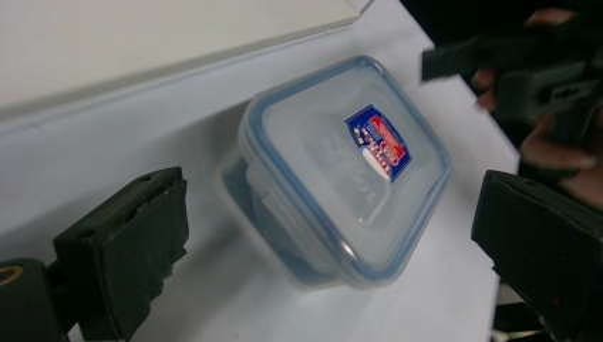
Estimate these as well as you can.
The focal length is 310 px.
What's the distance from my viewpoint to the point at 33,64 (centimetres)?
approx. 11.3 centimetres
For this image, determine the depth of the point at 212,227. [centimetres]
approx. 14.2 centimetres
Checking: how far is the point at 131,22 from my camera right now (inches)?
approx. 5.7 inches
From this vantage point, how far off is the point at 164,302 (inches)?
approx. 4.7 inches
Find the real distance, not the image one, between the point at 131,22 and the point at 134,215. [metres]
approx. 0.122 metres
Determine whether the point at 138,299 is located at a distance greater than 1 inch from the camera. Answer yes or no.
yes
